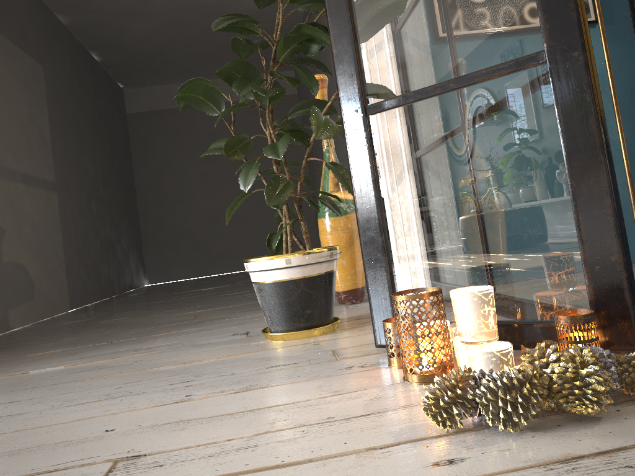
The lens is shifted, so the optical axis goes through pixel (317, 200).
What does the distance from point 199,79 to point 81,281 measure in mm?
3819

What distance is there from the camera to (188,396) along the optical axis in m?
1.32

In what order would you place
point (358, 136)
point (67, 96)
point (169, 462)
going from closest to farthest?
1. point (169, 462)
2. point (358, 136)
3. point (67, 96)

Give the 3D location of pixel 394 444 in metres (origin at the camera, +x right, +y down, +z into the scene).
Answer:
(0.12, 0.38, 0.85)

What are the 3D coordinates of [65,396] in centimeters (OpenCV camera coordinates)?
(-70, 54, 152)

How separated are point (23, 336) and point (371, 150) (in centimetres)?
279

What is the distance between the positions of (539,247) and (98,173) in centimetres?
607

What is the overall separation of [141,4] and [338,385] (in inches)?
214

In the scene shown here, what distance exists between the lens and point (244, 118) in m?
8.52

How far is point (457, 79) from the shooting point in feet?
4.39

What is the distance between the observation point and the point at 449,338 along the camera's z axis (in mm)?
1173

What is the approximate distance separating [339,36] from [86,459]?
1183 mm

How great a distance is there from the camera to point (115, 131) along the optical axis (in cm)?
754

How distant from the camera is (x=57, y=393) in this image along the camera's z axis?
1579 millimetres

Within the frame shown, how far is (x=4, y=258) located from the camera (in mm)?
3834

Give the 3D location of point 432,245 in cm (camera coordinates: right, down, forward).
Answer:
(29, 11, 140)

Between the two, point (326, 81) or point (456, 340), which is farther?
point (326, 81)

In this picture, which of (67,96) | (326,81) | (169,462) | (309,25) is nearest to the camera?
(169,462)

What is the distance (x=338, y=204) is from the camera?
257 cm

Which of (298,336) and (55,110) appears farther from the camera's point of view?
(55,110)

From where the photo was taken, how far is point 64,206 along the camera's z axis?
517 cm

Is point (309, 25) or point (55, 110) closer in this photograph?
point (309, 25)

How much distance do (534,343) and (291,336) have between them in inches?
38.7
